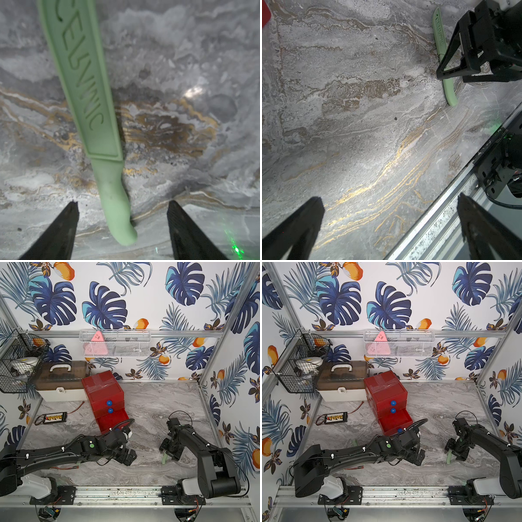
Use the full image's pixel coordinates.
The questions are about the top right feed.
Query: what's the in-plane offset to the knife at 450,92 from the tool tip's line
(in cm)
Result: Move 10.4cm right and 1.7cm up to align with the knife at 450,92.
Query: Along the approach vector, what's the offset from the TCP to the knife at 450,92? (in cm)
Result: Something like 18.9cm.
